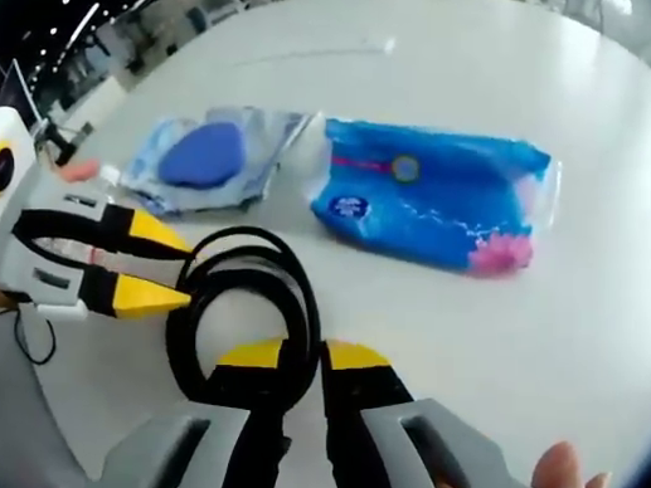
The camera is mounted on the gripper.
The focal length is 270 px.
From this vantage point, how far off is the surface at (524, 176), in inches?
4 in
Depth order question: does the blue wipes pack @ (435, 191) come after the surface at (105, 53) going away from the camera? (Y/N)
N
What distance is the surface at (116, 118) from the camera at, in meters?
0.44 m
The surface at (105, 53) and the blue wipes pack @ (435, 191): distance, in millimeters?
5474 mm
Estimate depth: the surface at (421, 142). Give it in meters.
0.14 m
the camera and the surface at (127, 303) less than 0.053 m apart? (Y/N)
N
